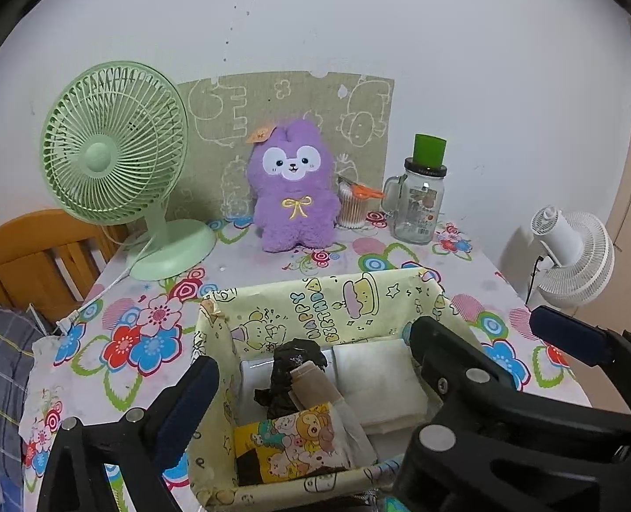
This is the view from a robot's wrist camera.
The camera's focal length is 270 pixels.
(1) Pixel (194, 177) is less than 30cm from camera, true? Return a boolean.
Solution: false
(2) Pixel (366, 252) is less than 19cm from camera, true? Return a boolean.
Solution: false
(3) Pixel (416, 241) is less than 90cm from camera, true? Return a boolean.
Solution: true
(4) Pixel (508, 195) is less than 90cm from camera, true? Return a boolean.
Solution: true
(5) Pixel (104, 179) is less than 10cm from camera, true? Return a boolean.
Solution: false
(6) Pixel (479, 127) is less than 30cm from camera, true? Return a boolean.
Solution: false
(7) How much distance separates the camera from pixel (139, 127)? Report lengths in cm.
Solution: Estimated at 22.6cm.
